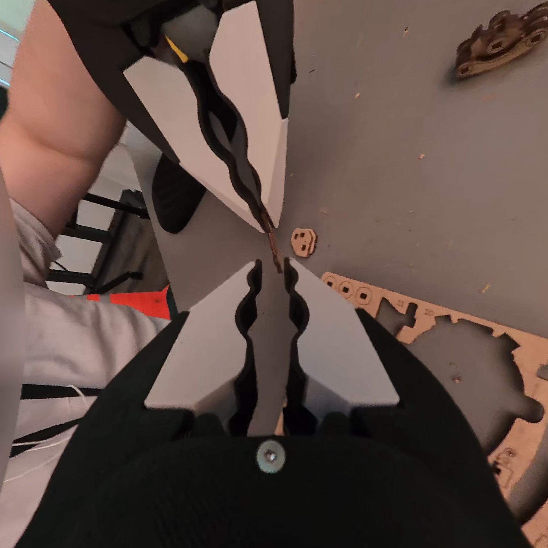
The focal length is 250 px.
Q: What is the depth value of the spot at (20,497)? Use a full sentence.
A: The camera sees the spot at (20,497) at a depth of 219 mm.
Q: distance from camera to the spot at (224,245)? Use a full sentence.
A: In camera coordinates, the spot at (224,245) has a depth of 259 mm.
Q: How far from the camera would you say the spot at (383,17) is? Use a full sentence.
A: In camera coordinates, the spot at (383,17) has a depth of 167 mm.
